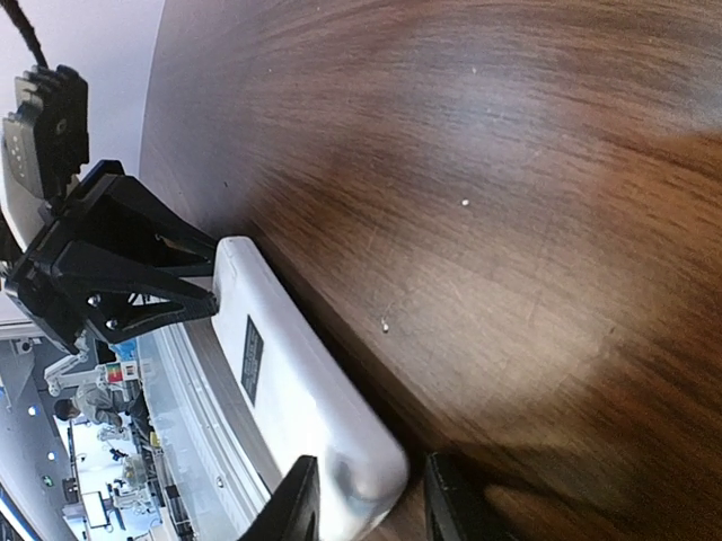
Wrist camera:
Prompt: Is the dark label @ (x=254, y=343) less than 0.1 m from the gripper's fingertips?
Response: Yes.

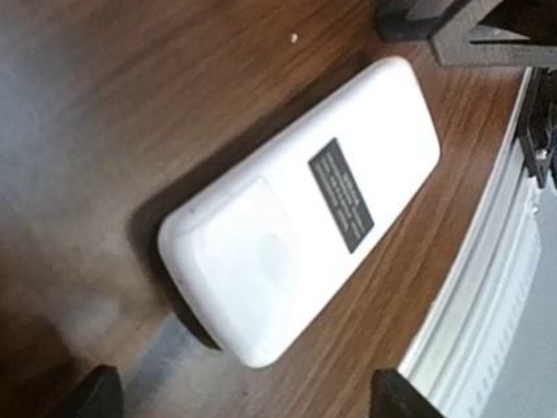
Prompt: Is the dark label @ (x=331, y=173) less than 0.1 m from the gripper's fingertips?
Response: Yes.

